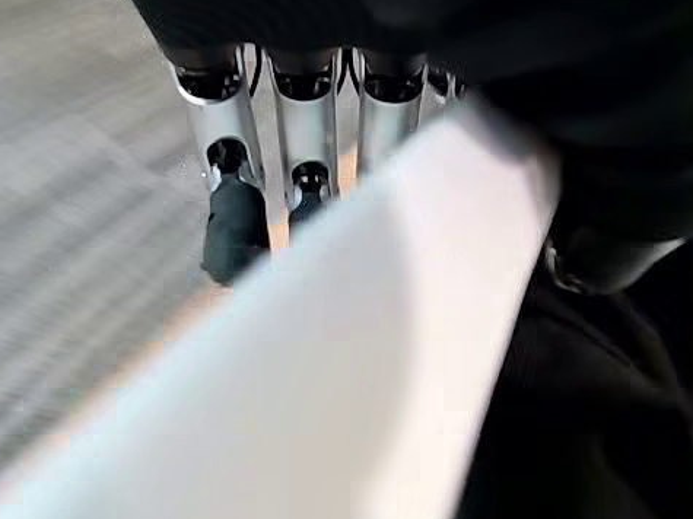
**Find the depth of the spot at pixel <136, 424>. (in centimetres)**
4.0 centimetres

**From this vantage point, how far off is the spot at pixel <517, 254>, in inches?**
2.3 inches

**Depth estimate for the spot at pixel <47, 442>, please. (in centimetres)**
41.4 centimetres

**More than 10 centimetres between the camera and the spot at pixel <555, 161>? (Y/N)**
N

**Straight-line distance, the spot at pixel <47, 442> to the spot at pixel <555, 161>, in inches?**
19.2 inches

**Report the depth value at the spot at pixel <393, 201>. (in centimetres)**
5.4 centimetres

